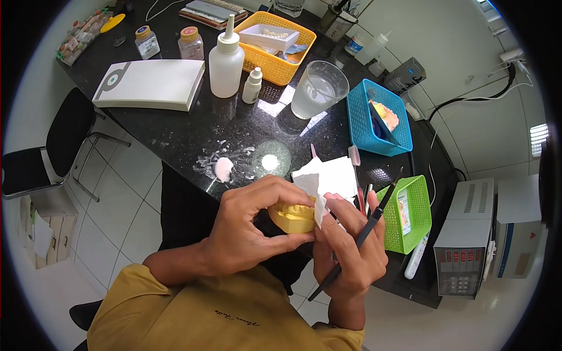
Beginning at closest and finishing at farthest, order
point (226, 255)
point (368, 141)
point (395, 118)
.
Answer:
point (226, 255)
point (368, 141)
point (395, 118)

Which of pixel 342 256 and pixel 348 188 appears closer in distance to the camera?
pixel 342 256

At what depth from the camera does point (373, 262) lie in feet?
0.471

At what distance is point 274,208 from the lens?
0.186 metres

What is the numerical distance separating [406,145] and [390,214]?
15.5 cm

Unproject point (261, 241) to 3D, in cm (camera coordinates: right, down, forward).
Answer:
(-1.7, 5.7, 17.0)

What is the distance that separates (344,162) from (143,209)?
1035 millimetres

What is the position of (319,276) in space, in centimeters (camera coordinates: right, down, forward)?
(4.3, 9.9, 17.0)

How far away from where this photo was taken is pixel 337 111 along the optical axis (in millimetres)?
318

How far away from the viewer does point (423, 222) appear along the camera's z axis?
31.6cm

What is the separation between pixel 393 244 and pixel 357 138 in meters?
0.214

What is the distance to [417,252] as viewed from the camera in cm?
36.4

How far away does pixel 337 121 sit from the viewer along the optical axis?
0.316 m

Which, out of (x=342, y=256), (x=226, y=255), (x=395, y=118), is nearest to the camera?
(x=342, y=256)

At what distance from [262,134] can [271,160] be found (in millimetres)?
427

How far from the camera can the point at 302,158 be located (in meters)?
0.286

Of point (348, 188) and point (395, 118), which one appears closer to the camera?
point (348, 188)

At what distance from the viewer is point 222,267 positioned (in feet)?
0.544

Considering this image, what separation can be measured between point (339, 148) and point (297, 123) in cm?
8.9

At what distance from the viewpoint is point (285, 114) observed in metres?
0.287

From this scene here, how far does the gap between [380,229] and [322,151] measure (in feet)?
0.546

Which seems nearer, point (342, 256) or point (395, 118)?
point (342, 256)

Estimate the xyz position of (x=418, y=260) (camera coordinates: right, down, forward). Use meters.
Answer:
(0.397, 0.222, 0.361)
